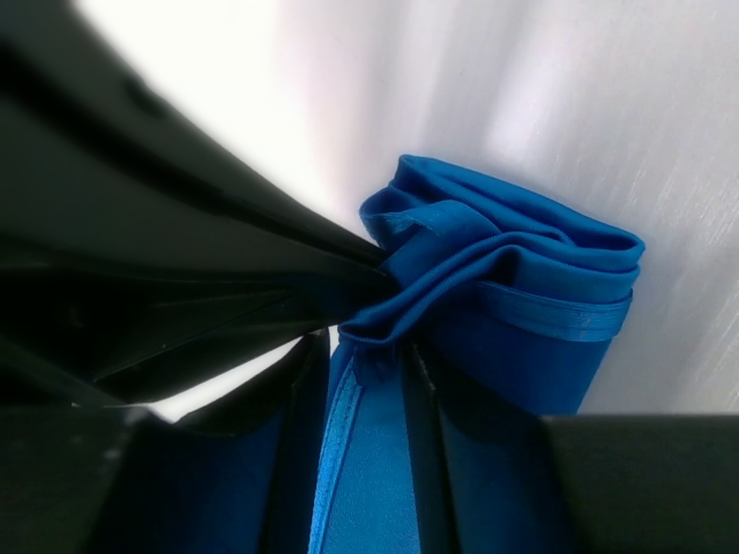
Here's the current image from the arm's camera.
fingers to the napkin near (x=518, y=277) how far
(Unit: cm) approximately 6.2 cm
